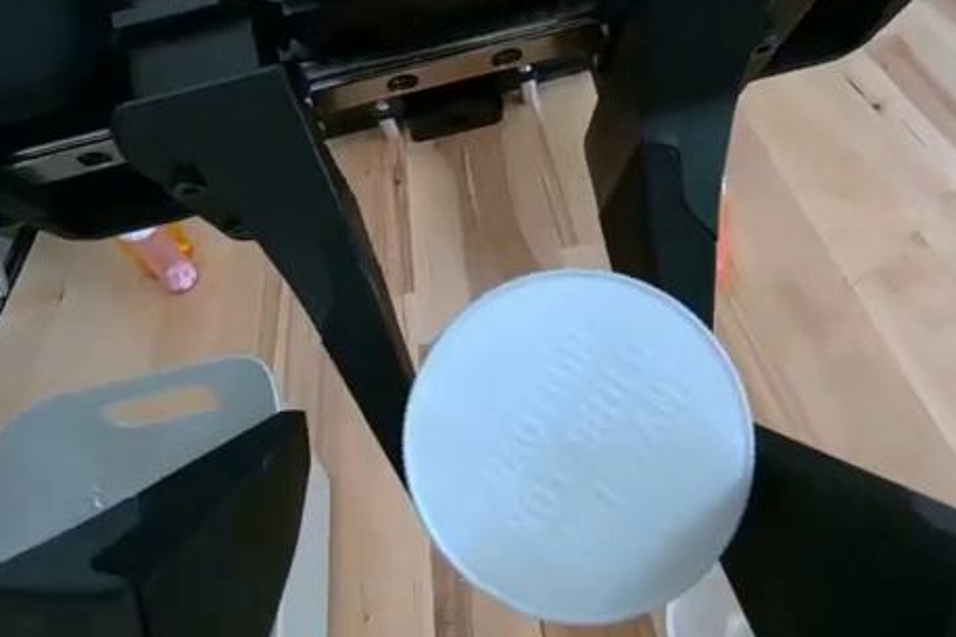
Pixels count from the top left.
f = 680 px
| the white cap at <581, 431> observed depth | 0.08 m. |
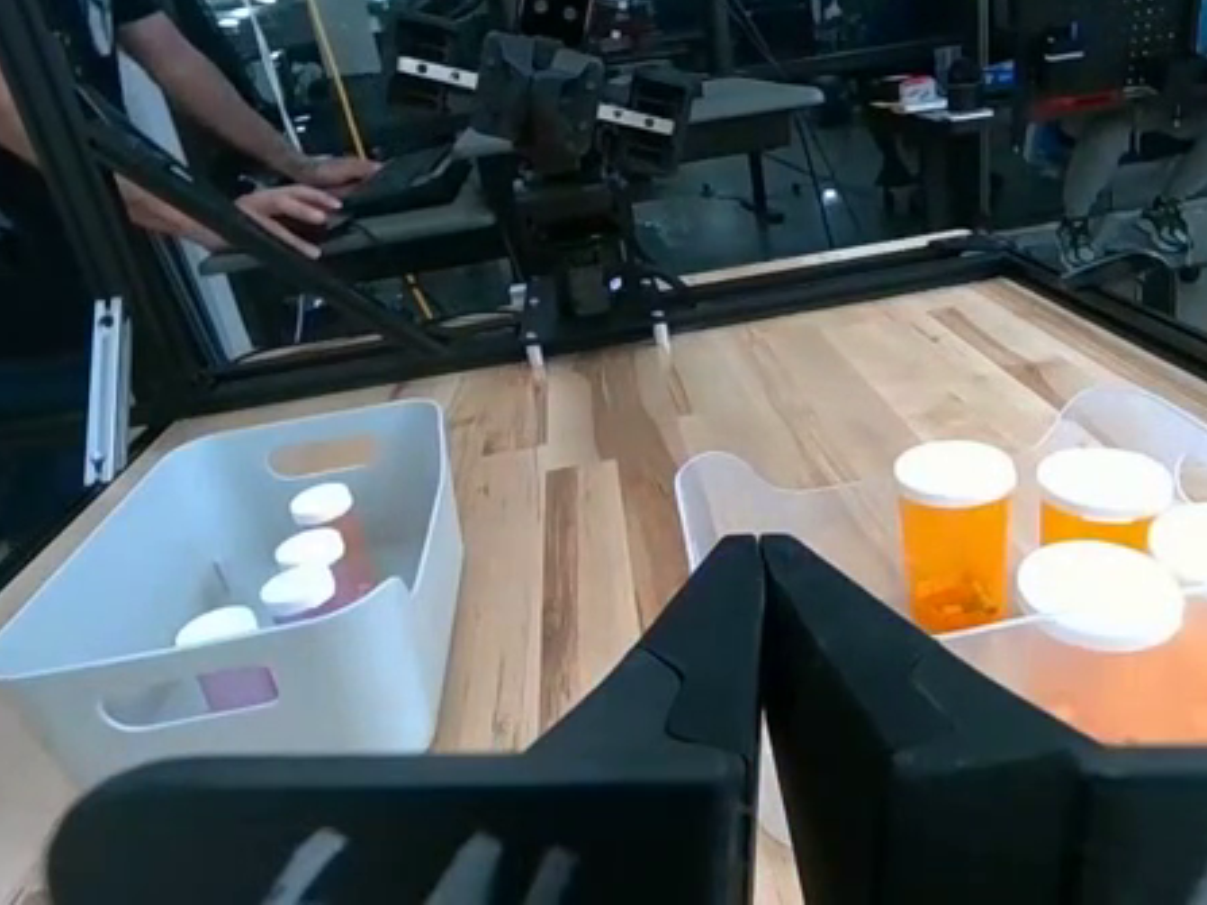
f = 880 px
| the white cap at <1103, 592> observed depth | 0.26 m. |
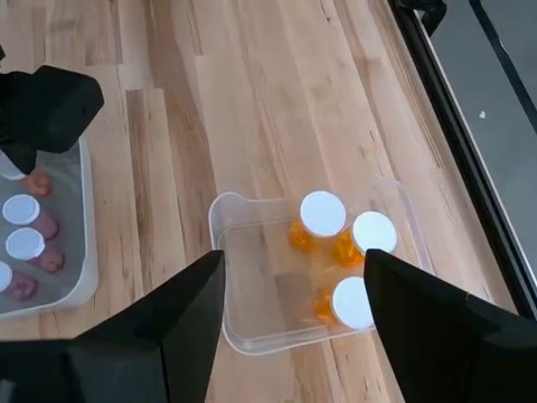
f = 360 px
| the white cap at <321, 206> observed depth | 0.35 m. |
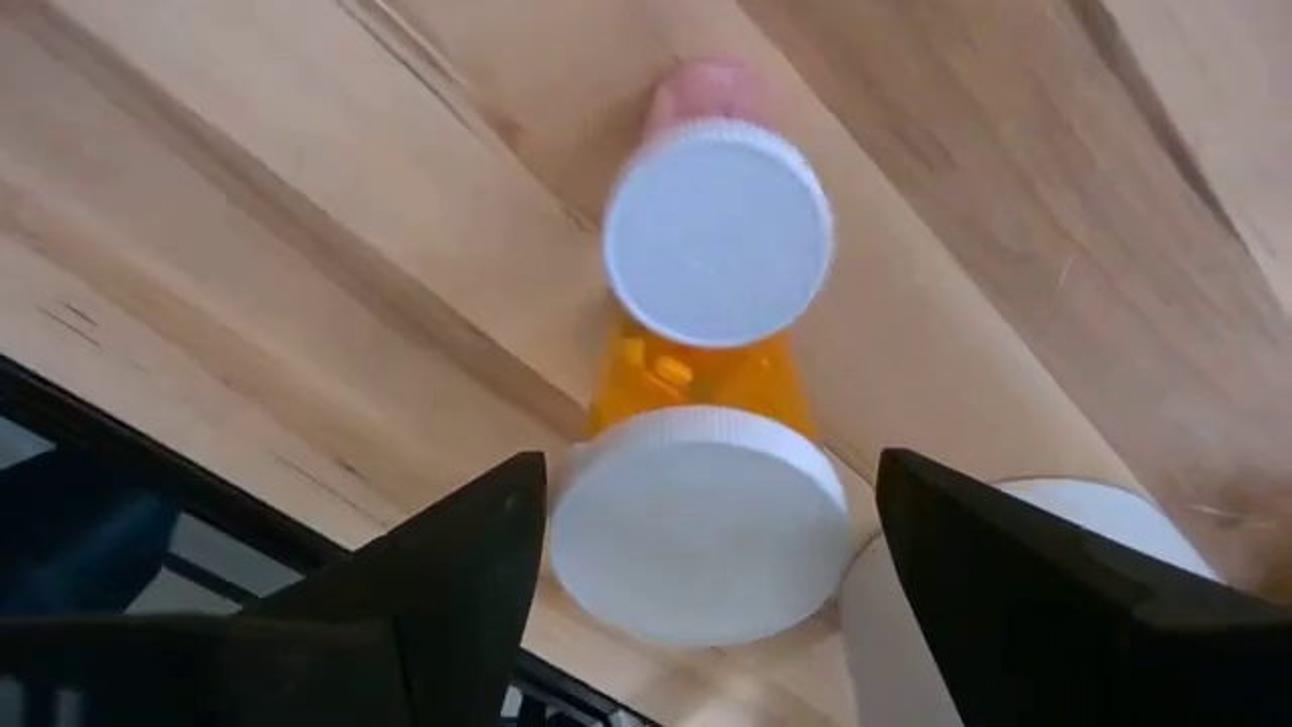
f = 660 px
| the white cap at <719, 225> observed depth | 0.07 m. |
